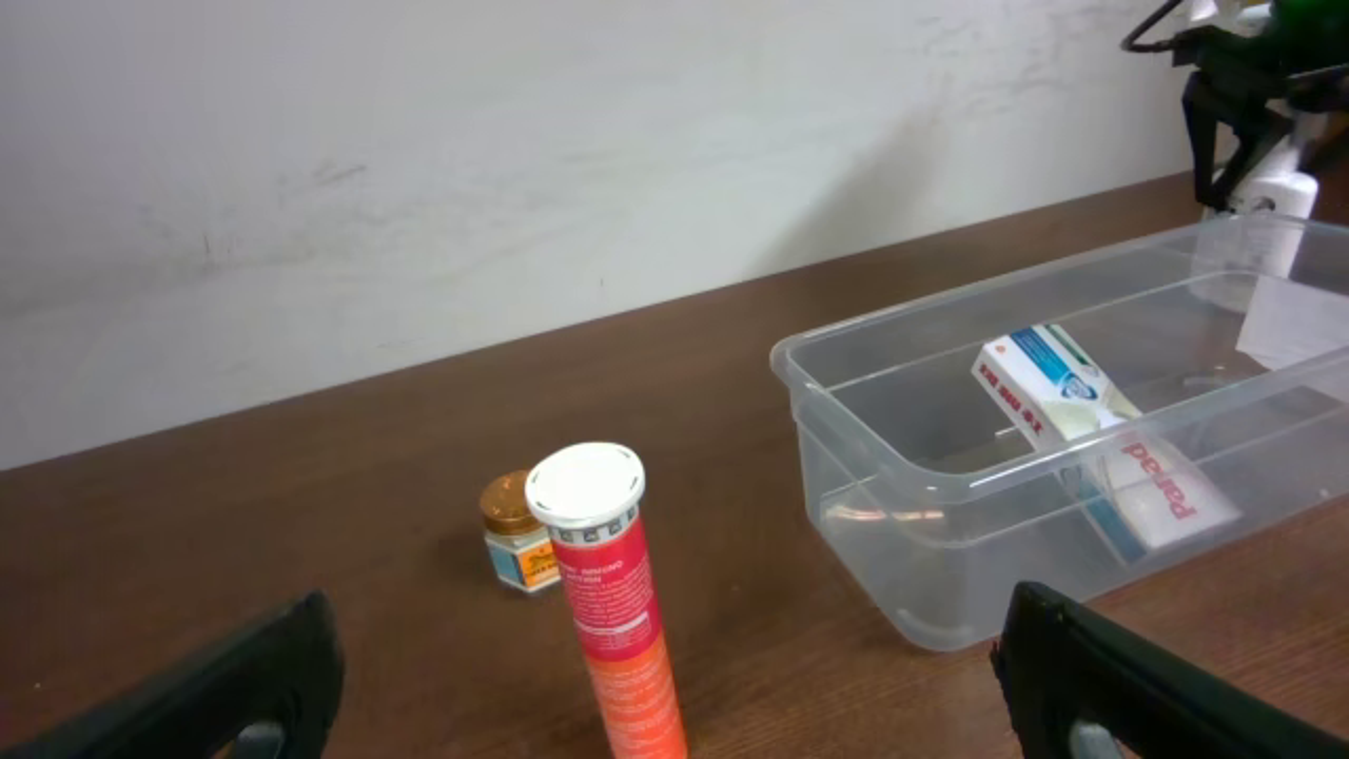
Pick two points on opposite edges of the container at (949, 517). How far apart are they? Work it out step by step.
Physical size: about 16.1 cm
Edge pixels: (1047, 263), (1135, 578)
Size in the image = sqrt((1135 - 1047)^2 + (578 - 263)^2) = 327 px
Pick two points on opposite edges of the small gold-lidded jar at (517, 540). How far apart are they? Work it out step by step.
Physical size: about 6.0 cm
Edge pixels: (497, 479), (534, 592)
Size in the image = sqrt((534 - 497)^2 + (592 - 479)^2) = 119 px
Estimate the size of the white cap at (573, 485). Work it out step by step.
Physical size: about 3.3 cm
Edge pixels: (525, 485), (643, 485)
Size in the image = 643 - 525 = 118 px
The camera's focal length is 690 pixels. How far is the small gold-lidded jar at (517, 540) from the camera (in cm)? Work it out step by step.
Distance from the camera = focal length * physical size / size in the image = 690 * 6.0 / 119 = 34.8 cm
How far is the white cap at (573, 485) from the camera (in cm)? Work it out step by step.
Distance from the camera = focal length * physical size / size in the image = 690 * 3.3 / 118 = 19.3 cm
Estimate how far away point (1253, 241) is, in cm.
39.0
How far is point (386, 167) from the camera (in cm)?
53.8
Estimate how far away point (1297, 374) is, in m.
0.264
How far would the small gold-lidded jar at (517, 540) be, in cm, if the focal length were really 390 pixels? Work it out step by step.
Distance from the camera = focal length * physical size / size in the image = 390 * 6.0 / 119 = 19.7 cm
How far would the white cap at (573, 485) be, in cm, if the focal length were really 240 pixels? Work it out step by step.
Distance from the camera = focal length * physical size / size in the image = 240 * 3.3 / 118 = 6.7 cm
